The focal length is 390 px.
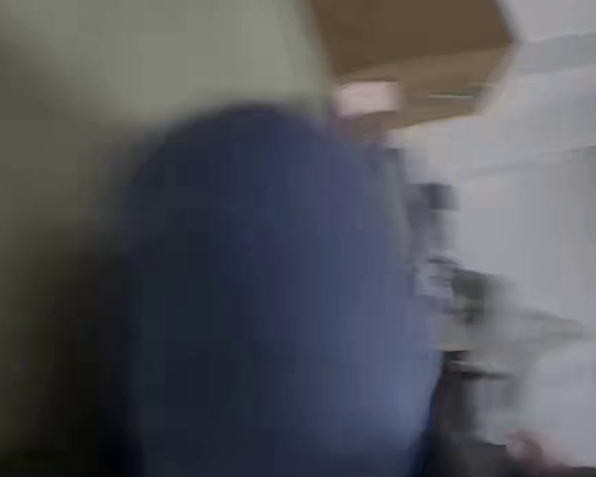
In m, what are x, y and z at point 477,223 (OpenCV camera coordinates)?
(1.627, -0.104, 3.333)

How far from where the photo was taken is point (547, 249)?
3199 millimetres

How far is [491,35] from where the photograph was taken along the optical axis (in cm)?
77.0

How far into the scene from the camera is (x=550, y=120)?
2.928m

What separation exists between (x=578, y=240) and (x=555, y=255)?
0.960ft

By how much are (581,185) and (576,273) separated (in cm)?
82.8

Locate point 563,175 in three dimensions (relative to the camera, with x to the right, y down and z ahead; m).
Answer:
(2.555, -0.511, 3.189)

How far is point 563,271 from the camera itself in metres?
3.156

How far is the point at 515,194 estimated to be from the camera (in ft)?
10.754

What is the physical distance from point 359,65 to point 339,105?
162mm

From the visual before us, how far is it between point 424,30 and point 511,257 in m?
3.029

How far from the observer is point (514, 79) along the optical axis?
2240mm

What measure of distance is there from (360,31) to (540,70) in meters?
2.094

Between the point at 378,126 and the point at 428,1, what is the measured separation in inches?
18.36

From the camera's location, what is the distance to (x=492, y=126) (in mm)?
2975

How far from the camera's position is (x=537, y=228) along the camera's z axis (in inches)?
127.07

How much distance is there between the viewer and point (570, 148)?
300.7 cm

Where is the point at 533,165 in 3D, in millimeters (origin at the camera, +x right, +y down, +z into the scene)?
(2239, -616, 3245)
